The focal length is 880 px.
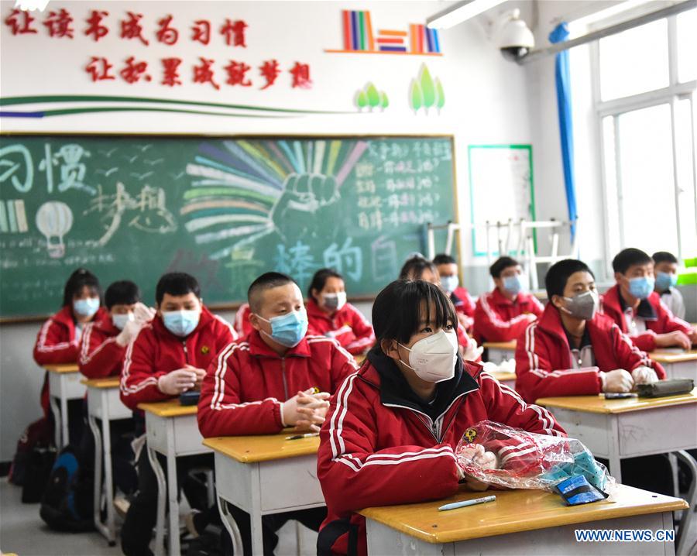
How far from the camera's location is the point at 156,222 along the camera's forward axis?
630 cm

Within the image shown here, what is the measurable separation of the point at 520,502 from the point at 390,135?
18.1 ft

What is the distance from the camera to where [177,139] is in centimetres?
636

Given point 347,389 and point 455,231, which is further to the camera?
point 455,231

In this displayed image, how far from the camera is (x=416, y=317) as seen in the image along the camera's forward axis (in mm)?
2086

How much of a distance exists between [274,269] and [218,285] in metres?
0.43

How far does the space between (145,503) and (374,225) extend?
3813 millimetres

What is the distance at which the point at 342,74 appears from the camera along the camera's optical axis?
6914 mm

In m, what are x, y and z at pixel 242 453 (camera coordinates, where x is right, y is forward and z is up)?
(-0.31, 2.52, -0.50)

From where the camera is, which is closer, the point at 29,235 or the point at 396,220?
the point at 29,235

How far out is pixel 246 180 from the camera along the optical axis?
259 inches

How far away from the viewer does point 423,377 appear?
81.9 inches

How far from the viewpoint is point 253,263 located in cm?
659

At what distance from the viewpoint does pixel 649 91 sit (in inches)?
272

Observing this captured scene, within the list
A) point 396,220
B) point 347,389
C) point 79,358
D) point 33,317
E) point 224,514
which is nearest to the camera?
point 347,389

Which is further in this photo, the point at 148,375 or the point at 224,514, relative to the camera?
the point at 148,375

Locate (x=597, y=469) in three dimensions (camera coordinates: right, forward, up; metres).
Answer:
(0.52, 1.85, -0.40)

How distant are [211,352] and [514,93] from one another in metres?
4.59

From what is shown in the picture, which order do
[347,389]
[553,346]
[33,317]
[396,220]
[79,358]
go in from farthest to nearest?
[396,220]
[33,317]
[79,358]
[553,346]
[347,389]

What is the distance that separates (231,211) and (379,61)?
1.75m

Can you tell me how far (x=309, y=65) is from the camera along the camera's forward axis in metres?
6.80

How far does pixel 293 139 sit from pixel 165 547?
361cm

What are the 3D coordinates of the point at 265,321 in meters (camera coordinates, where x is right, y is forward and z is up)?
(-0.29, 3.04, -0.15)
